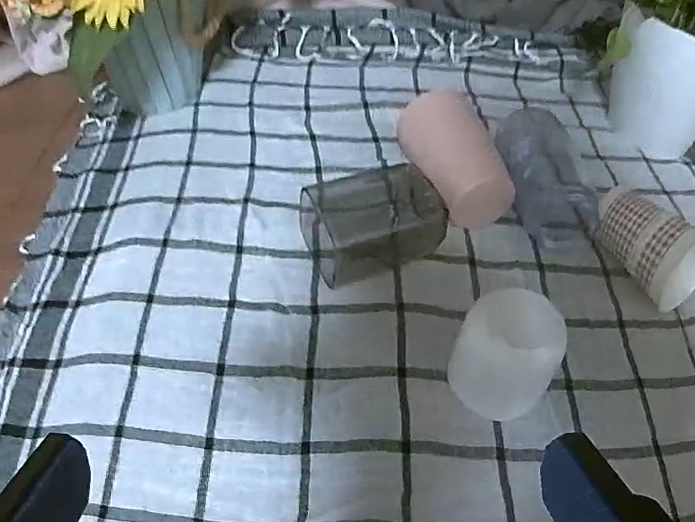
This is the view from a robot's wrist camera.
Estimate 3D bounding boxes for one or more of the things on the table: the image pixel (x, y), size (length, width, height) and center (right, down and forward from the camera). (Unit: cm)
white translucent cup: [509, 346]; [5.9, 5.7, 6.2]; [9.5, 6.0, 32.1] cm
gray transparent cup: [357, 226]; [10.1, 7.1, 5.1]; [1.6, -2.8, 40.6] cm

